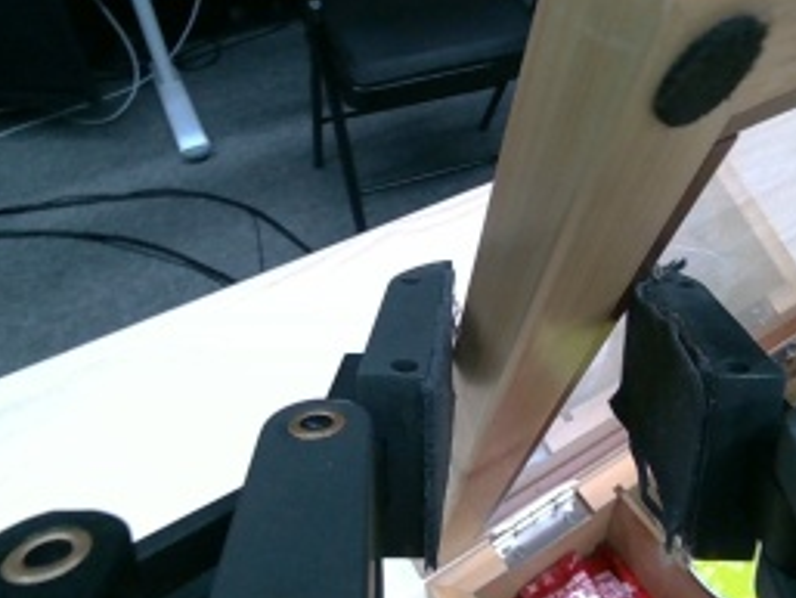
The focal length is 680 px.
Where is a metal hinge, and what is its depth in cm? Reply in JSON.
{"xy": [534, 528], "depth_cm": 24.7}
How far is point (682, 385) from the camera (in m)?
0.081
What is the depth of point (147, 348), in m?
0.399
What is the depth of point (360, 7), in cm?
122.8
